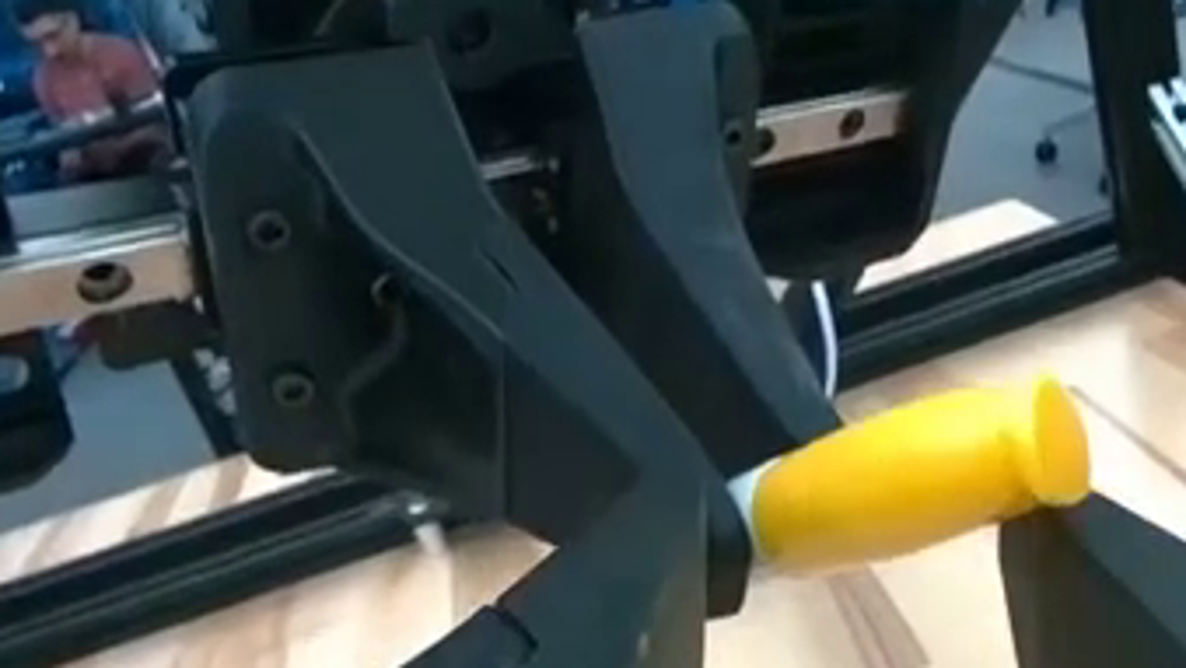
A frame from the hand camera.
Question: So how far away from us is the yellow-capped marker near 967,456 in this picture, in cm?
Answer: 8.7 centimeters

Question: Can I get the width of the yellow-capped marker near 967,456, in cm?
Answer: 1.1 centimeters

